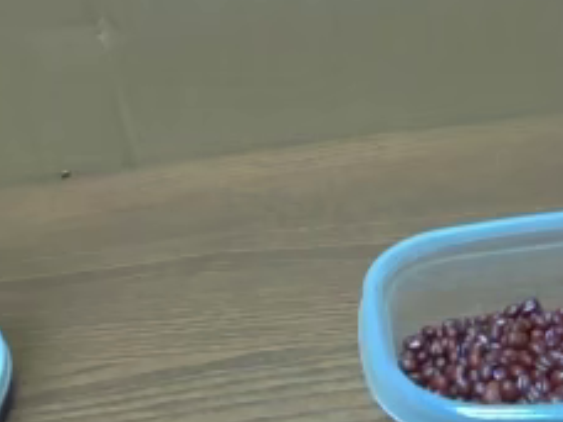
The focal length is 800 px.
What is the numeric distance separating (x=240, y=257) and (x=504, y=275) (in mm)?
190

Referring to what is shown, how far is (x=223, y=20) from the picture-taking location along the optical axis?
23.06 inches

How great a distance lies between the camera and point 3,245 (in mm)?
557

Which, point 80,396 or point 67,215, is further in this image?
point 67,215

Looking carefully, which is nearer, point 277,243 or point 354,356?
point 354,356

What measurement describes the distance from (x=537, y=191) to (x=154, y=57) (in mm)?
289

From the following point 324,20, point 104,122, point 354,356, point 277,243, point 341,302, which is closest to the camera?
point 354,356

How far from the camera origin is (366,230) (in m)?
0.499

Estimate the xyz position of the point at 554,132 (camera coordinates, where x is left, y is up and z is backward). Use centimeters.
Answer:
(-19.0, 5.6, -57.9)

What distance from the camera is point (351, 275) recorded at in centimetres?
46.0

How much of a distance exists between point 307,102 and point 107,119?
0.158m

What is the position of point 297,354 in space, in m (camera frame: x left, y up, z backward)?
(-0.007, -0.071, -0.405)

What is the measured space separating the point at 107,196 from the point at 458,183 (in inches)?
10.04

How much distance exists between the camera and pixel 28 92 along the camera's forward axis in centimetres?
61.7

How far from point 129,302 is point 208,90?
207 mm

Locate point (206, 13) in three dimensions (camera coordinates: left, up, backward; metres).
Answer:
(0.056, 0.146, -0.583)

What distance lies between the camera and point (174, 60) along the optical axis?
1.970 feet

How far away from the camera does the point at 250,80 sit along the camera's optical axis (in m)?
0.606

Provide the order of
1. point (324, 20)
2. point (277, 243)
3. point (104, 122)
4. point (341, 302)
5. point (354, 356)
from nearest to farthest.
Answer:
1. point (354, 356)
2. point (341, 302)
3. point (277, 243)
4. point (324, 20)
5. point (104, 122)

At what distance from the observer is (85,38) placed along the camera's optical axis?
1.953ft

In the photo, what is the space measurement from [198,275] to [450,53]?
254mm

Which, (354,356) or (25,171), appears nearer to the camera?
(354,356)

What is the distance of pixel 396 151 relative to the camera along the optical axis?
592 millimetres
